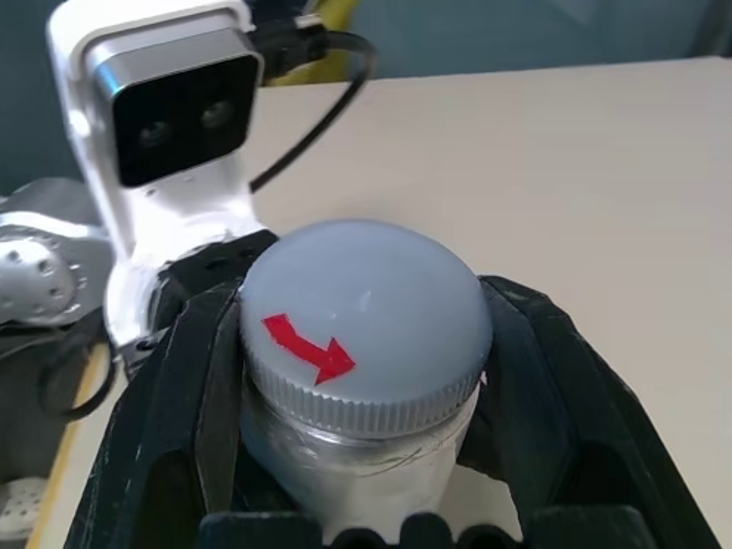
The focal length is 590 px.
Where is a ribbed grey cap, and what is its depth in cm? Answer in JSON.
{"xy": [365, 325], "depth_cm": 11.0}
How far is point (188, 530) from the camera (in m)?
0.08
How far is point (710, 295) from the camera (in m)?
0.34
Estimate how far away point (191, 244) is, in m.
0.20
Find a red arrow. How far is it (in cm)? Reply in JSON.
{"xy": [304, 343], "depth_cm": 10.7}
